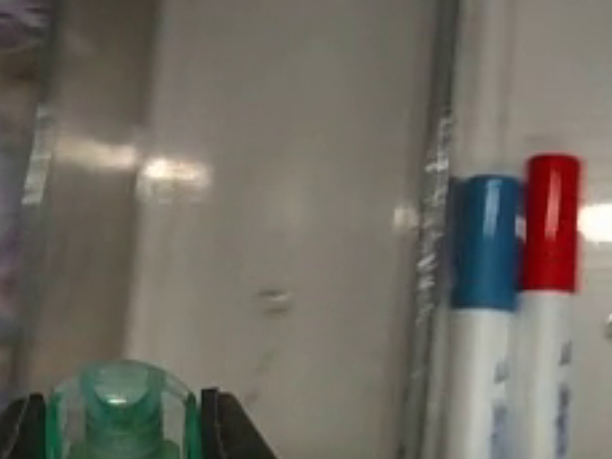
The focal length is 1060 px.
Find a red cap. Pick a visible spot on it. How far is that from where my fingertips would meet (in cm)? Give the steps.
Where the fingertips would meet: at (126, 419), depth ≈ 14.9 cm
Red cap: at (554, 173), depth ≈ 23.0 cm
Ahead = object depth − fingertip depth = 23.0 − 14.9 = 8.1 cm
Right of the fingertips ≈ 9.0 cm
Down from the fingertips ≈ -4.3 cm
Distance = √(ahead² + right² + down²) = √(8.1² + 9.0² + (-4.3)²) = 12.8 cm
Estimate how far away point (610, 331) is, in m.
0.233
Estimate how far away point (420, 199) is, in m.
0.249
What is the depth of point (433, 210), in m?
0.247
